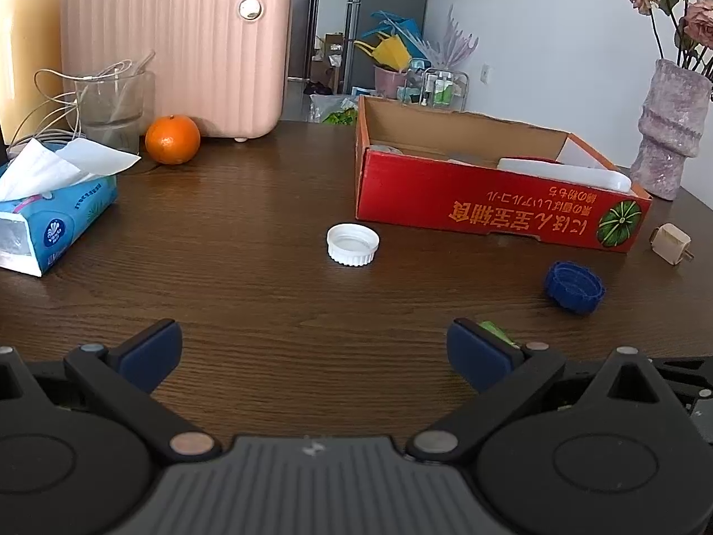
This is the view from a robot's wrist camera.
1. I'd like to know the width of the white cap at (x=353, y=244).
3.9 cm
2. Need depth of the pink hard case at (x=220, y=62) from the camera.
46.5 cm
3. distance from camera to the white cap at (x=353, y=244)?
32.3 cm
